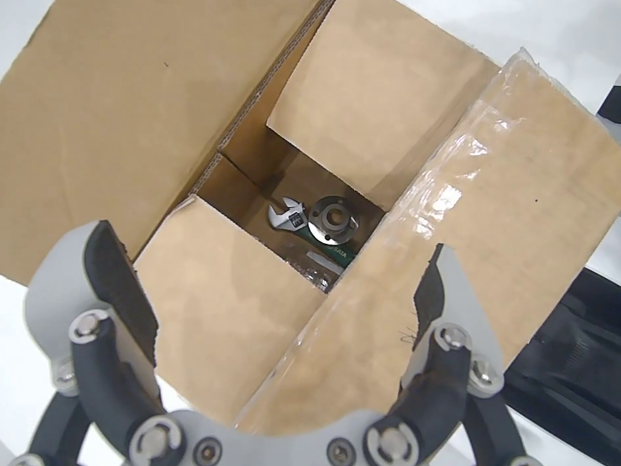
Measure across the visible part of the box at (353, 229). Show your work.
True size ≈ 34.3 cm
Opposite edges: (40, 24), (525, 342)
Size in the image = sqrt((525 - 40)^2 + (342 - 24)^2) = 580 px
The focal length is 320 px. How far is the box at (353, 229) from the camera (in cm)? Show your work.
Distance from the camera = focal length * true size / size in the image = 320 * 34.3 / 580 = 18.9 cm
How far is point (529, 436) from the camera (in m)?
0.577
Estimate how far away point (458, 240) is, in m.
0.193
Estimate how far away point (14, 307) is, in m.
0.428
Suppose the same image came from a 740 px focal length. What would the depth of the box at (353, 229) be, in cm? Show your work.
Distance from the camera = focal length * true size / size in the image = 740 * 34.3 / 580 = 43.8 cm
